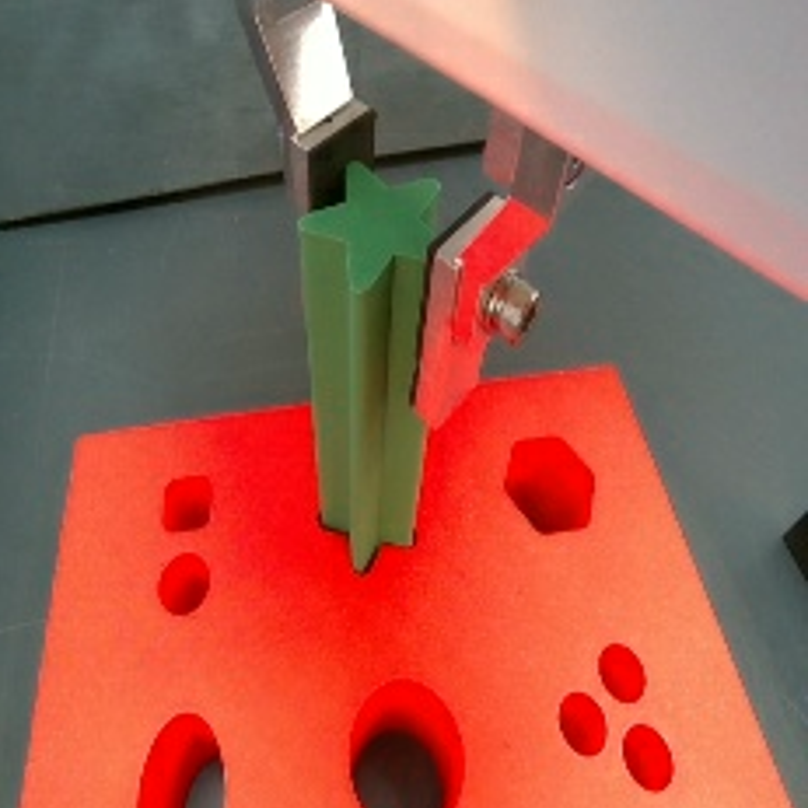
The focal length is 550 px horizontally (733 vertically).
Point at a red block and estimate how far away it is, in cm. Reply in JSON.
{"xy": [550, 634], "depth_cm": 18.2}
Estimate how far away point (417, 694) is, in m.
0.18
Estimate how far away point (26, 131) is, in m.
0.34
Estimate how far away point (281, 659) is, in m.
0.18
